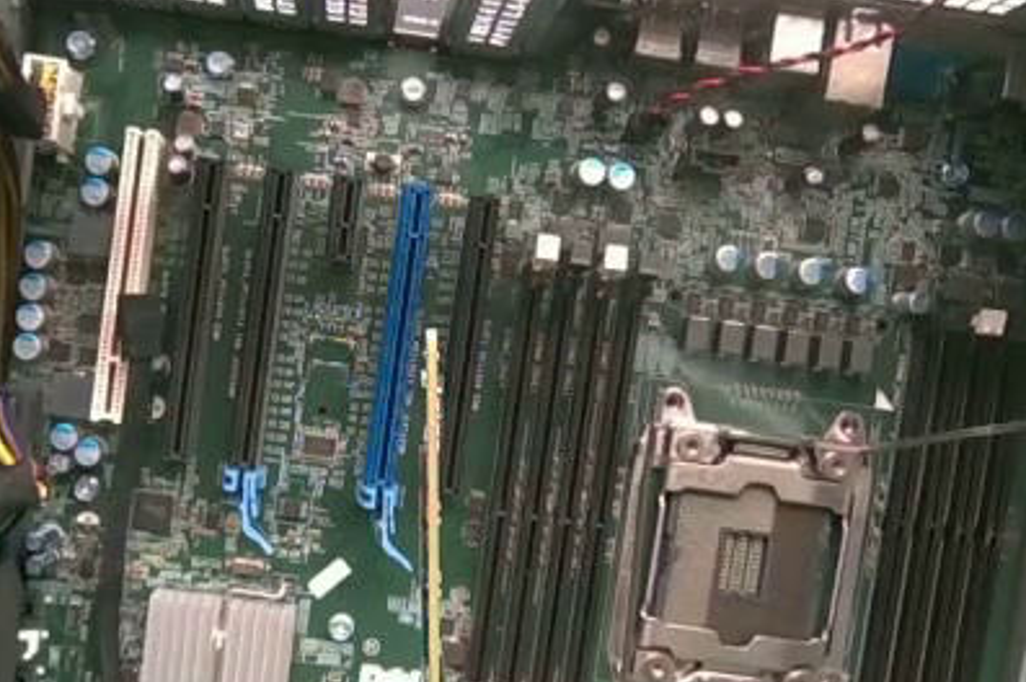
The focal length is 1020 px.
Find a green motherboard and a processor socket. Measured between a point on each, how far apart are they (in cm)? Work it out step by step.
Green motherboard: pixel (735, 213), depth ≈ 31.3 cm
Processor socket: pixel (740, 548), depth ≈ 31.5 cm
Gap in the image plane ≈ 10.4 cm
Depth gap = 31.5 − 31.3 = 0.2 cm
Straight-line distance = √(gap in the image plane² + depth gap²) = √(10.4² + 0.2²) = 10.4 cm
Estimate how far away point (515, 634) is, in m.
0.314
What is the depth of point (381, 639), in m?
0.315
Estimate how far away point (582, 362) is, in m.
0.311
